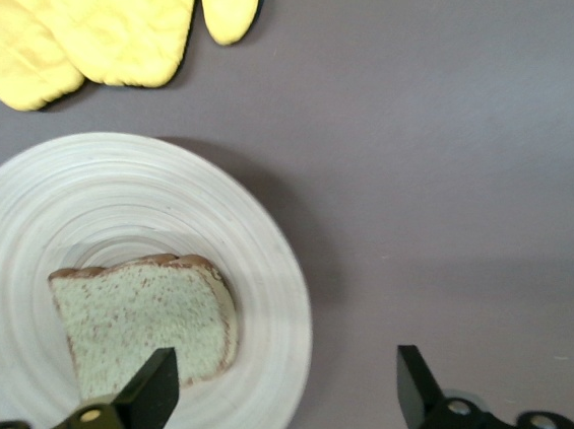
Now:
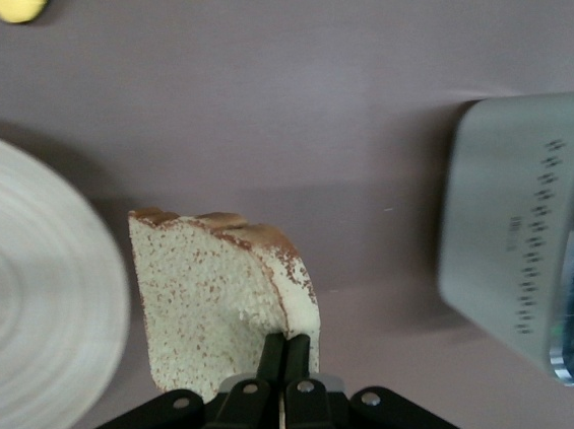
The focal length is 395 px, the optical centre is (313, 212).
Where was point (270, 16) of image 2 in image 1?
[493, 4]
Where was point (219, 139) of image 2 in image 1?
[422, 156]
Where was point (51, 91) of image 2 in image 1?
[251, 109]
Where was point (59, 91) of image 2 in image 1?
[259, 109]
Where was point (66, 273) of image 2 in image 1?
[252, 299]
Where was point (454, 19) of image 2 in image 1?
out of view
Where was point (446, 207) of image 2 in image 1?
out of view
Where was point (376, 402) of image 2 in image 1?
on the gripper
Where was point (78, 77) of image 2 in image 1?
[277, 93]
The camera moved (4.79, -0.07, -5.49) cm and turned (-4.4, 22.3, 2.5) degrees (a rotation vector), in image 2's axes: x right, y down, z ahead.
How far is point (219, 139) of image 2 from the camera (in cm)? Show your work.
In image 1: (422, 156)
Lens distortion: small
With the camera's turn undone = (422, 156) rotated by (4.4, -22.3, -2.5) degrees = (263, 125)
Parallax in x = 263 - 219 = 44 px
Pixels from centre = 263 - 313 = -50 px
Depth = (focal length * move right - pixels from centre * move ahead) / parallax = (395 * 4.79 - (-50) * (-5.49)) / 44 = (1892.05 - 274.5) / 44 = 1617.55 / 44 = 36.8 cm
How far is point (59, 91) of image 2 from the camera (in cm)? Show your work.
In image 1: (259, 109)
Lens distortion: small
With the camera's turn undone = (259, 109) rotated by (4.4, -22.3, -2.5) degrees = (74, 64)
Parallax in y = 64 - 91 = -27 px
Pixels from centre = 64 - 212 = -148 px
Depth = (focal length * move down - pixels from centre * move ahead) / parallax = (395 * (-0.07) - (-148) * (-5.49)) / (-27) = (-27.65 - 812.52) / (-27) = -840.17 / (-27) = 31.1 cm
